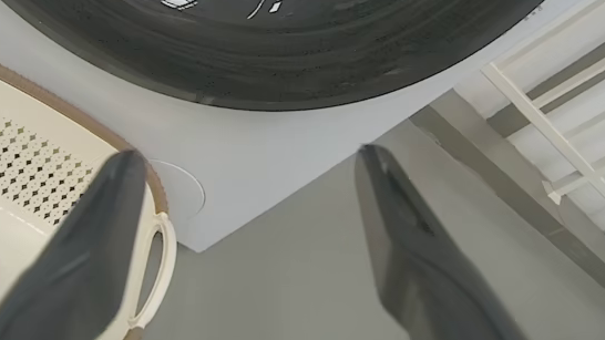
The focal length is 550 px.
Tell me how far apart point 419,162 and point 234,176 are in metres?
0.849

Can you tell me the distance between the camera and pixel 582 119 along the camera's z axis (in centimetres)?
156.6

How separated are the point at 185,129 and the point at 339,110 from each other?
146 millimetres

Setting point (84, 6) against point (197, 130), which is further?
point (197, 130)

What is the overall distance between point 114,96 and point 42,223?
15.8 centimetres

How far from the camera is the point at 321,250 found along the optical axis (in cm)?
87.3

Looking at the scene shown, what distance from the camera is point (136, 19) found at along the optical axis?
37.2cm

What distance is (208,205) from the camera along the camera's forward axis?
0.591 meters

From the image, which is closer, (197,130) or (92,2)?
(92,2)

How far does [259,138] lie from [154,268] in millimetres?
148

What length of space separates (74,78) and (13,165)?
0.113 meters

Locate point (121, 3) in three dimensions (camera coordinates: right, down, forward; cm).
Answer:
(-13.0, -11.8, 36.5)

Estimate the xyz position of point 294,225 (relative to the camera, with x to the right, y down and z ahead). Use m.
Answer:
(-0.014, 0.082, 0.852)

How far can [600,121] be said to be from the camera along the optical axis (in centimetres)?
154.3

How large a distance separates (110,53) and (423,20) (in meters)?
0.232

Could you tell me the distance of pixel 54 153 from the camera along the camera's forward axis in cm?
49.5

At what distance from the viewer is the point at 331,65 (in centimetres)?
40.0

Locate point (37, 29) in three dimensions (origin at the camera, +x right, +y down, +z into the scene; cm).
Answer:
(-20.3, -10.6, 38.8)

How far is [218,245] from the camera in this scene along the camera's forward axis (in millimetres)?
715

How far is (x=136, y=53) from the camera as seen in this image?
38.8 cm
